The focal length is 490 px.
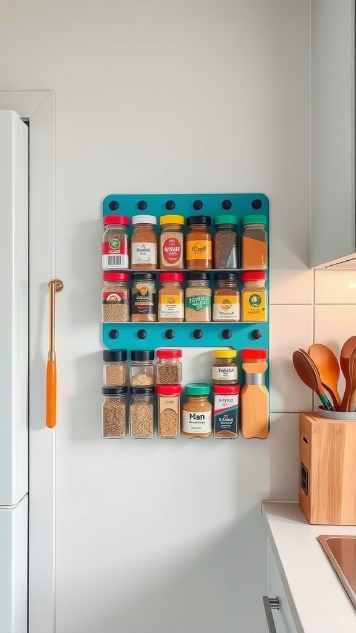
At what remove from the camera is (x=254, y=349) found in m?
1.22

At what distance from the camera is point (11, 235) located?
46.1 inches

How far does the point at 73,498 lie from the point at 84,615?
31 centimetres

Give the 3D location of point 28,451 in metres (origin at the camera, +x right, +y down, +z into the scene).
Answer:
(-0.39, 0.35, 1.28)

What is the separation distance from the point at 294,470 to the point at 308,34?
1110 mm

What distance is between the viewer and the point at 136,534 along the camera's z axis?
128cm

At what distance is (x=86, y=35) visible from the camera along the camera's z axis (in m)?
1.27

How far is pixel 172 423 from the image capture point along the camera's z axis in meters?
1.22

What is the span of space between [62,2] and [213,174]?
595 millimetres

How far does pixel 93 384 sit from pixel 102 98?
0.74 metres

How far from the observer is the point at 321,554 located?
1005 millimetres

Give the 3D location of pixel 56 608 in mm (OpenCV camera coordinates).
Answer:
(-318, 764, 1288)

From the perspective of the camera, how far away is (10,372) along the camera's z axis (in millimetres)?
1175

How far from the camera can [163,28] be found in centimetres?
126

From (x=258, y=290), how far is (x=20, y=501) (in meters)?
0.79

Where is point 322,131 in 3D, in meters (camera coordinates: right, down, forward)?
(0.33, -0.43, 1.13)

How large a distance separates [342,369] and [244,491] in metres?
0.40

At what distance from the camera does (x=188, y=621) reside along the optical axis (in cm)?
127
